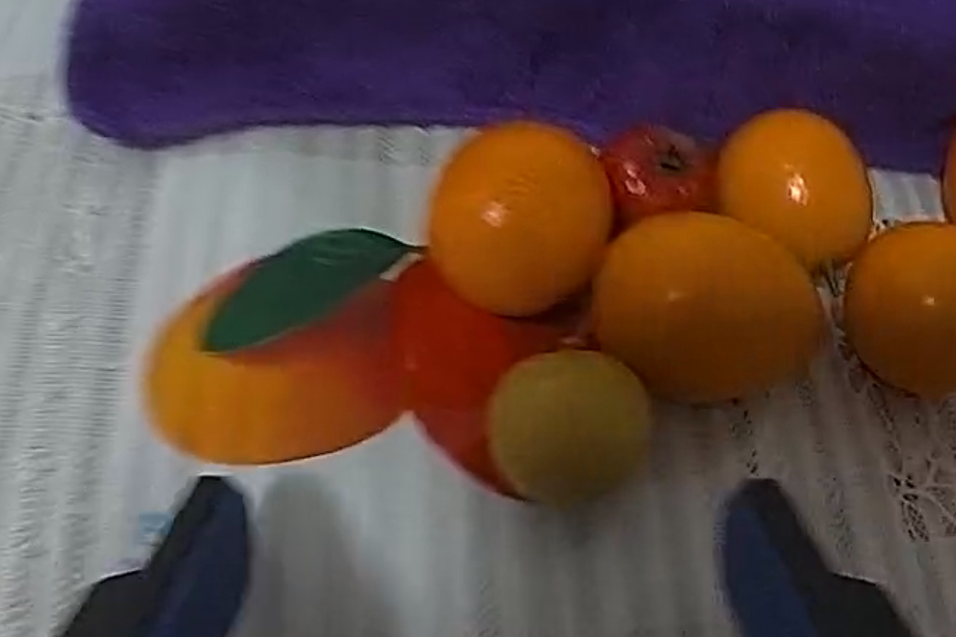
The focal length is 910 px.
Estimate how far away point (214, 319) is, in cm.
15.1
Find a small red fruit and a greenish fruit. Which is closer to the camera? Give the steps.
Small red fruit: at (655, 168), depth ≈ 16.2 cm
Greenish fruit: at (569, 425), depth ≈ 13.1 cm
Depths: 13.1 < 16.2
Answer: greenish fruit
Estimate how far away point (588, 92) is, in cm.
17.9
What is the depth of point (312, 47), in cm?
17.0
